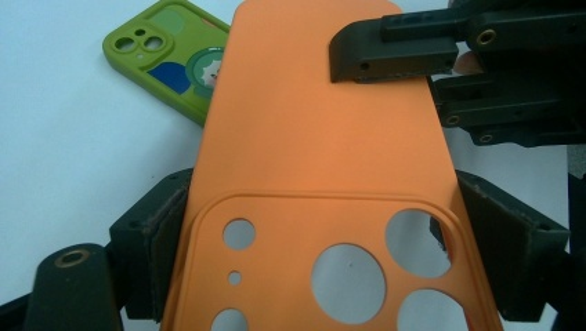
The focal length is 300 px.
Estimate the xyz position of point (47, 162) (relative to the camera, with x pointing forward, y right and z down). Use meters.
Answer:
(0.169, -0.139, -0.002)

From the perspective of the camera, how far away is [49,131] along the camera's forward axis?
0.177 meters

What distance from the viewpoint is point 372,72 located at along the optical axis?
8.9 centimetres

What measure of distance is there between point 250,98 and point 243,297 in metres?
0.054

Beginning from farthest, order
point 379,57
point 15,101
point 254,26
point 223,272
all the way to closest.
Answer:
point 15,101
point 254,26
point 379,57
point 223,272

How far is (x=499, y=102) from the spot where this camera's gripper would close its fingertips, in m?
0.076

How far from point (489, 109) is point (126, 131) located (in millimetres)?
191

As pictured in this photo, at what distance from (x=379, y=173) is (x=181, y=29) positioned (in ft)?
0.642

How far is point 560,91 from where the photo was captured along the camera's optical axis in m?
0.109

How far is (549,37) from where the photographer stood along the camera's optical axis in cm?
8.1

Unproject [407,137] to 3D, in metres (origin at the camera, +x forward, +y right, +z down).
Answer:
(0.083, 0.032, -0.008)

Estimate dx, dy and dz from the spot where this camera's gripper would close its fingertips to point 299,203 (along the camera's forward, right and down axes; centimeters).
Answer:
(-4.1, -0.9, 0.3)

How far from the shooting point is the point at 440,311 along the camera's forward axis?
6.36 inches

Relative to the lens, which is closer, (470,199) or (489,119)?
(470,199)

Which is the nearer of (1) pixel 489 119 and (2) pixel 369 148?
(2) pixel 369 148

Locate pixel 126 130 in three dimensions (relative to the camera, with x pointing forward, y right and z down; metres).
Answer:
(0.183, -0.102, -0.021)

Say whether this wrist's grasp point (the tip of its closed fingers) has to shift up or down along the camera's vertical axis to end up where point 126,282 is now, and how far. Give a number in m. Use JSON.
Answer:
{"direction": "down", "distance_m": 0.017}

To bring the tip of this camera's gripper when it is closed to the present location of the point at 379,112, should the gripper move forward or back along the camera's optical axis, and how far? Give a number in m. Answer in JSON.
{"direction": "back", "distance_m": 0.026}

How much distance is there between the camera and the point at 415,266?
0.170 m

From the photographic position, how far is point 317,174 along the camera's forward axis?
2.96 inches

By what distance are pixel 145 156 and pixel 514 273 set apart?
179mm

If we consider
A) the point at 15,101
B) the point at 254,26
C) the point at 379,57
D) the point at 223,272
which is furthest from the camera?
the point at 15,101

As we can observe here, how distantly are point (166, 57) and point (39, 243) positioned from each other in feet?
0.427

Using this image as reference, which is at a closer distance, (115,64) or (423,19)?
(423,19)

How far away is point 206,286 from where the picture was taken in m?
0.062

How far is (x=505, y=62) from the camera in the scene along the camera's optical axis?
119mm

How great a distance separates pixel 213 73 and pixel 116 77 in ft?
0.216
